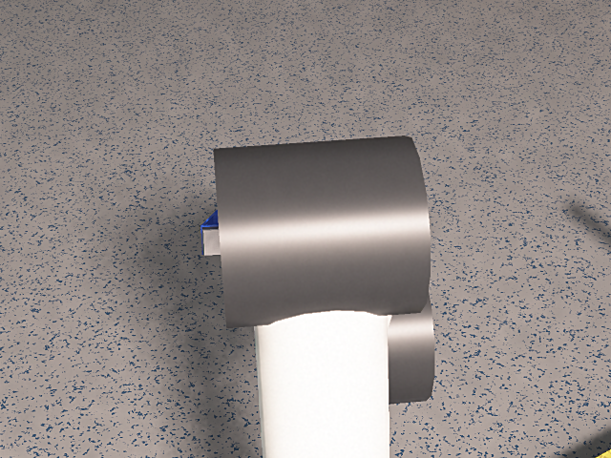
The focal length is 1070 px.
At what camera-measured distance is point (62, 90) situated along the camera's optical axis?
142.0 cm

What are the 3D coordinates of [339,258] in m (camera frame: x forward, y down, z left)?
(0.395, 0.011, -0.013)

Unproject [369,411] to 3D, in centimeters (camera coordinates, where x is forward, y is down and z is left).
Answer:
(43.6, 7.5, -2.6)

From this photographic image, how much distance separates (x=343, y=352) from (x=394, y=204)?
0.065 meters

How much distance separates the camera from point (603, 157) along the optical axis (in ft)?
4.056

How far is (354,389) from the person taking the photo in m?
0.428

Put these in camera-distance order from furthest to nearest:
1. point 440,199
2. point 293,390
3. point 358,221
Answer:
point 440,199 → point 293,390 → point 358,221

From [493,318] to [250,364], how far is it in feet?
0.755

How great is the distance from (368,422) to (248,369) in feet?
1.656

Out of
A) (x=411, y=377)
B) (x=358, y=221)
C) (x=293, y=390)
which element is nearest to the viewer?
(x=358, y=221)

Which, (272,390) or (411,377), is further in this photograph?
(411,377)

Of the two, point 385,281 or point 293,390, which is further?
point 293,390

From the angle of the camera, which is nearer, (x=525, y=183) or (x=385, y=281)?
(x=385, y=281)

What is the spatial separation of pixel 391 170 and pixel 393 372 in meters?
0.120

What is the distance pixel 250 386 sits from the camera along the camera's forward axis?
0.916 m

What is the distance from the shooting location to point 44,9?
5.472ft

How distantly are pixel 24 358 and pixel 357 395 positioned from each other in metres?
0.593

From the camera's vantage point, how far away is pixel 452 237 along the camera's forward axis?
1104mm

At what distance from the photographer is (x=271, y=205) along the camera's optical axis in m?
0.393

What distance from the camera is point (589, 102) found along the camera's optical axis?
135.6cm

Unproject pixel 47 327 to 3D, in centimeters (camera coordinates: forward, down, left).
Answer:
(99.0, 9.2, 23.9)

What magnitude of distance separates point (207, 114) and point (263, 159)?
95.9 centimetres

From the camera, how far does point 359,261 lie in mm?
397
